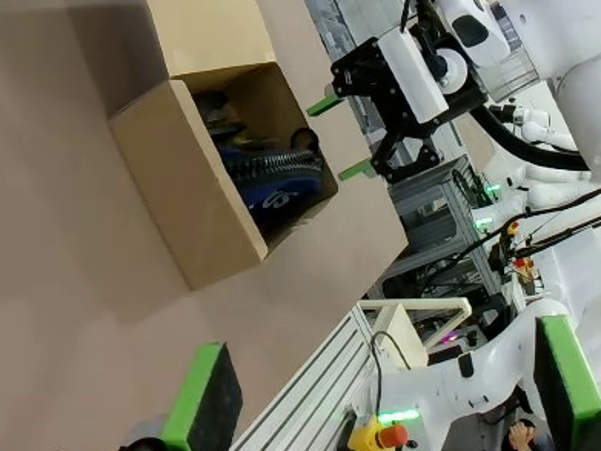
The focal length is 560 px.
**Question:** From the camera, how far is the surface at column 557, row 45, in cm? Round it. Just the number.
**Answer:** 43

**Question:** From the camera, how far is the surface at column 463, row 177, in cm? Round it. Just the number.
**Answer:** 274

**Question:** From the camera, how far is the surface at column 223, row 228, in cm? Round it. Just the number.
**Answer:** 49

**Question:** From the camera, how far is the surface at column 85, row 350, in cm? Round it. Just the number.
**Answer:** 40

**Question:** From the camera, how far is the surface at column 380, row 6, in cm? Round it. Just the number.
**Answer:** 399

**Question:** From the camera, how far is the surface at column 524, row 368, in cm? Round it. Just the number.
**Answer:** 91

